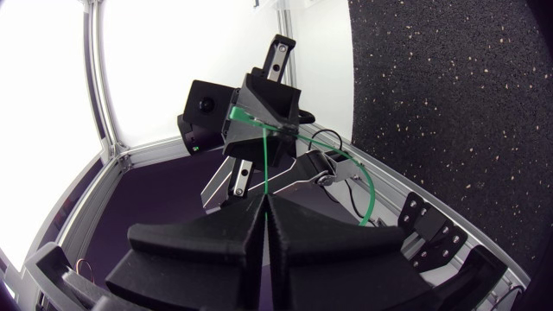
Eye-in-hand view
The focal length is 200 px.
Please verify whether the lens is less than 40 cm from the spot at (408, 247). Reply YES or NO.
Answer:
YES.
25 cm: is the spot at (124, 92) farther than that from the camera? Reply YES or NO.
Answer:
YES.
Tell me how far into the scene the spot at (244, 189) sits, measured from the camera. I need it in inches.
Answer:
Roughly 7.2 in.
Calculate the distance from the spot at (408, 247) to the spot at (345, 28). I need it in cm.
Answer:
About 49.1 cm.
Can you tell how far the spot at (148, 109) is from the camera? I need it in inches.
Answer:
It's roughly 25.2 in from the lens.
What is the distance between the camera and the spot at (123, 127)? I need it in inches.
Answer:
I'd estimate 24.5 in.
